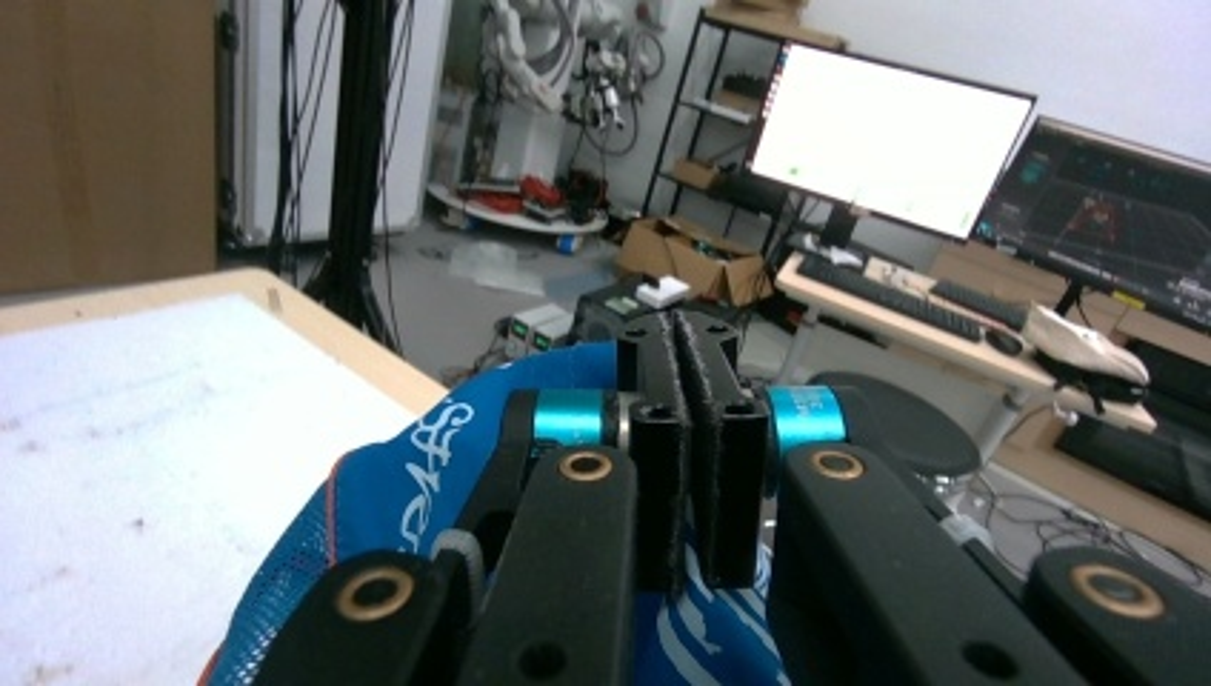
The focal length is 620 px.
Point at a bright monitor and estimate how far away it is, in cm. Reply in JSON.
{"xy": [883, 135], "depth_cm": 158.7}
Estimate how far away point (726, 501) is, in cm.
8.8
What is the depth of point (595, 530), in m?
0.061
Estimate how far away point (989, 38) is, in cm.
257.6
